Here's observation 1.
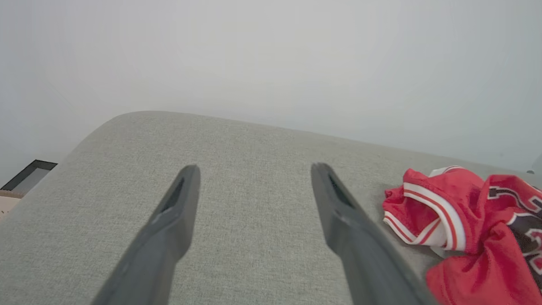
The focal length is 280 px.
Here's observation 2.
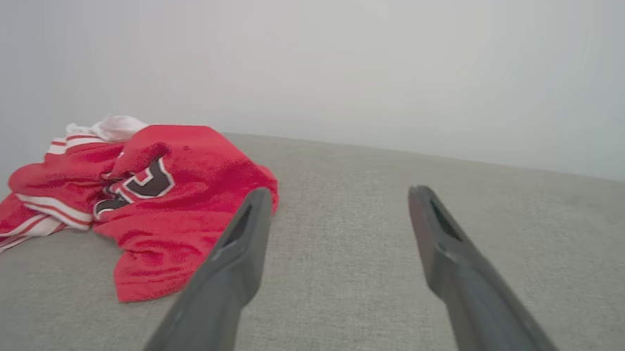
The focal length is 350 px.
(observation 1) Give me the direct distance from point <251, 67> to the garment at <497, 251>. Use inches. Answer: 19.4 inches.
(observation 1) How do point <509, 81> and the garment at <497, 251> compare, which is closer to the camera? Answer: The garment at <497, 251>.
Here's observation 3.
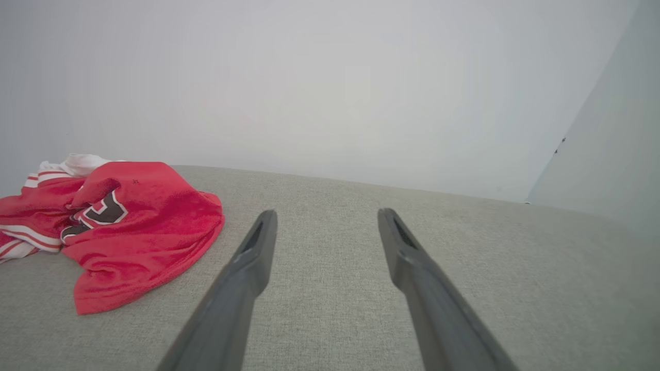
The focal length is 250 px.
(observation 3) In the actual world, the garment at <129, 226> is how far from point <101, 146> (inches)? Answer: 18.7 inches.
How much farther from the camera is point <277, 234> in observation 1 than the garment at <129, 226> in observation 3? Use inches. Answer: 2.4 inches.
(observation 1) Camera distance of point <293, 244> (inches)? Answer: 11.7 inches.
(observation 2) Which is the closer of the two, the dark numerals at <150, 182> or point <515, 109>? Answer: The dark numerals at <150, 182>.
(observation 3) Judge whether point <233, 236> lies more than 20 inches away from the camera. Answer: No.
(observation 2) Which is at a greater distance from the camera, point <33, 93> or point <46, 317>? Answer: Point <33, 93>.
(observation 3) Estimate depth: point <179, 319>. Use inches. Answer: 8.2 inches.
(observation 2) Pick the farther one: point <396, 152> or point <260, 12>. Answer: Point <260, 12>.
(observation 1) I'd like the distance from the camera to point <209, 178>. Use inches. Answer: 14.1 inches.
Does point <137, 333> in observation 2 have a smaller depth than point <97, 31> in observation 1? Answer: Yes.
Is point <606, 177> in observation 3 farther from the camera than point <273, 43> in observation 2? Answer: Yes.
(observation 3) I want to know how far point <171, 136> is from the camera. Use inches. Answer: 22.3 inches.
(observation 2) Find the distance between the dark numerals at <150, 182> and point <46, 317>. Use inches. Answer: 4.4 inches.
